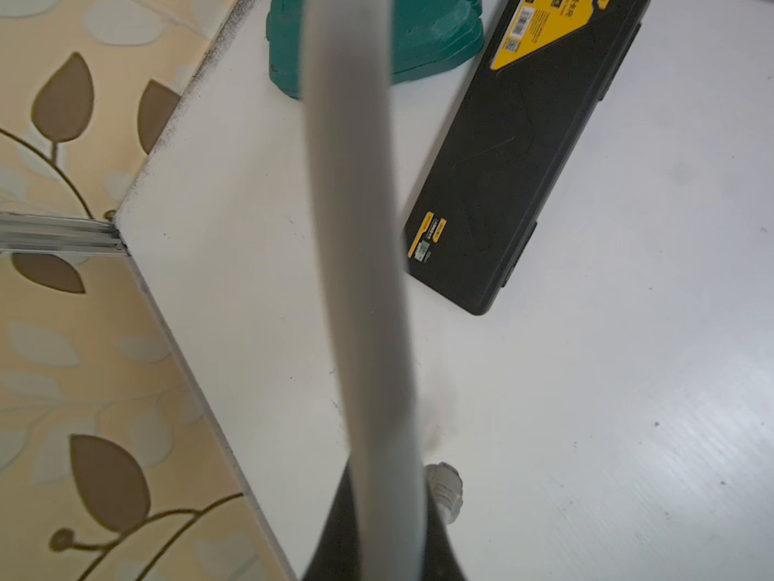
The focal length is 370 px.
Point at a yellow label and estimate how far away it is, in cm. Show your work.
Location: (547, 9)
Edges: (519, 3), (573, 30)
Apparent size = sqrt((573 - 519)^2 + (30 - 3)^2) = 60 px
Physical size ≈ 4.4 cm
Distance = focal length * physical size / apparent size = 370 * 4.4 / 60 = 27.1 cm
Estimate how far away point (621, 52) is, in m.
0.243
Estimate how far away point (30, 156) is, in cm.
43.3
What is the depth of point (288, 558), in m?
0.373
